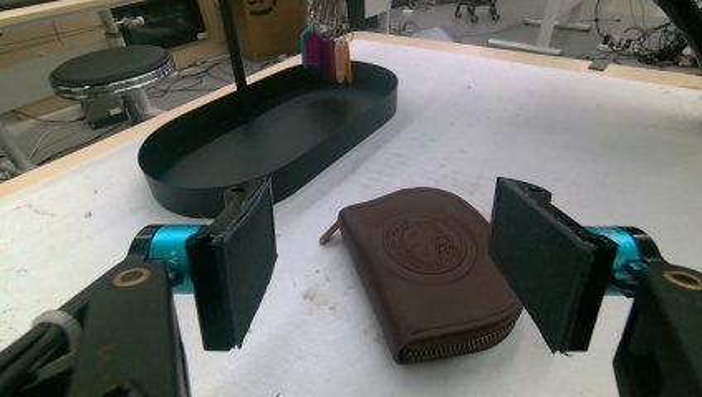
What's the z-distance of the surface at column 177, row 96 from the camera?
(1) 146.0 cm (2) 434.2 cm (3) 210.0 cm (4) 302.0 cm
(3) 210.0 cm
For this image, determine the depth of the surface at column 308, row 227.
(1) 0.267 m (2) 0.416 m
(1) 0.267 m
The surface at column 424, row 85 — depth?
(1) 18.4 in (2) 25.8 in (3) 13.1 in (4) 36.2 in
(1) 18.4 in
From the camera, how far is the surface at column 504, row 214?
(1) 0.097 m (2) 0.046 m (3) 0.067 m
(1) 0.097 m
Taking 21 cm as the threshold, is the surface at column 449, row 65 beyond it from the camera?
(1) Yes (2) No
(1) Yes
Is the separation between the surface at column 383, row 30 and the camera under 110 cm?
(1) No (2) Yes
(1) No
